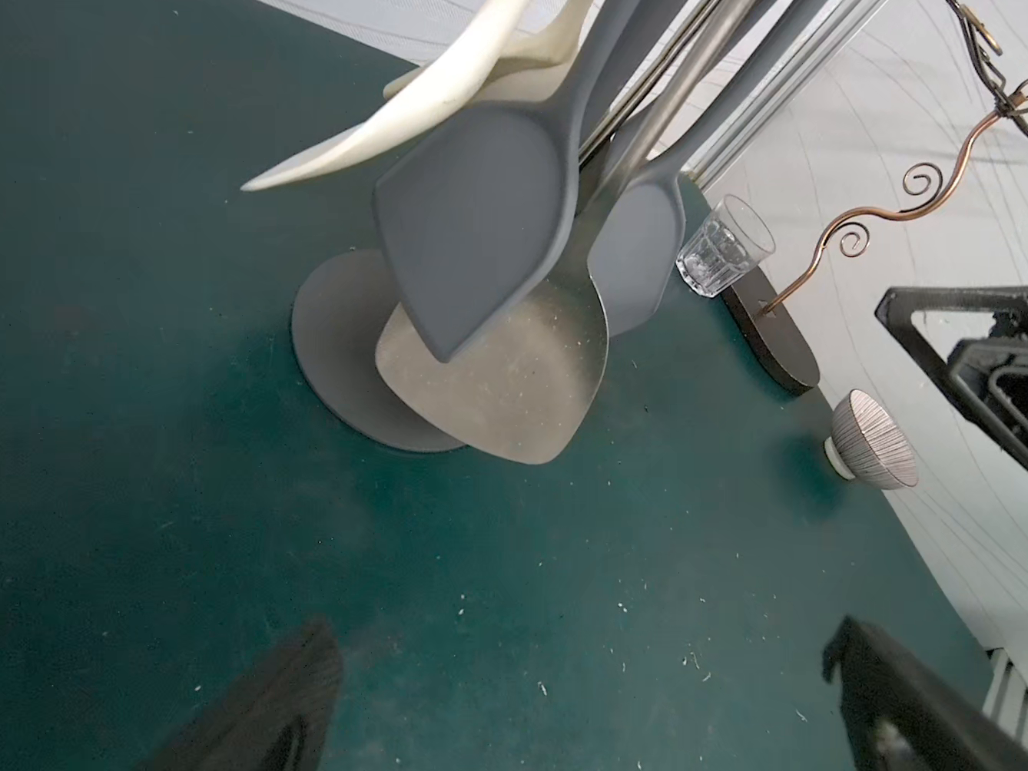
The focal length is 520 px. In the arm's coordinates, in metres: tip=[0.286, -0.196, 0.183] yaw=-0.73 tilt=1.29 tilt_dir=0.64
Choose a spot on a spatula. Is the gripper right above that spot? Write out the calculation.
Spatula: at (512, 397)
Where the gripper would land: (326, 768)
Gap right in the image ≈ 0.020 m
Gap up in the image ≈ 0.124 m
Image right, in the arm's axes = (cos(yaw), sin(yaw)) = (cos(-0.73), sin(-0.73)) = (0.745, -0.667)
Image up, in the arm's axes = (-sin(yaw), cos(yaw)) = (0.667, 0.745)
Move = gap right · image right + gap up · image up = 0.020 · (0.745, -0.667) + 0.124 · (0.667, 0.745) = (0.098, 0.079) m
Target = tip + move = (0.286, -0.196) + (0.098, 0.079) = (0.384, -0.117) m
Length of the move = √(0.098² + 0.079²) = 0.126 m
Lined up (within 0.02 m)? 0.126 ≥ 0.02, so no
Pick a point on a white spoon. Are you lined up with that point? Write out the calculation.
White spoon: at (450, 80)
Where the gripper would land: (326, 768)
Gap right in the image ≈ -0.059 m (as if seen from straight overhead; perspective puts the point's pixel right of the landing spot)
Gap up in the image ≈ 0.174 m
Image right, in the arm's axes = (cos(yaw), sin(yaw)) = (cos(-0.73), sin(-0.73)) = (0.745, -0.667)
Image up, in the arm's axes = (-sin(yaw), cos(yaw)) = (0.667, 0.745)
Move = gap right · image right + gap up · image up = -0.059 · (0.745, -0.667) + 0.174 · (0.667, 0.745) = (0.072, 0.169) m
Target = tip + move = (0.286, -0.196) + (0.072, 0.169) = (0.358, -0.027) m
Length of the move = √(0.072² + 0.169²) = 0.184 m
Lined up (within 0.02 m)? 0.184 ≥ 0.02, so no
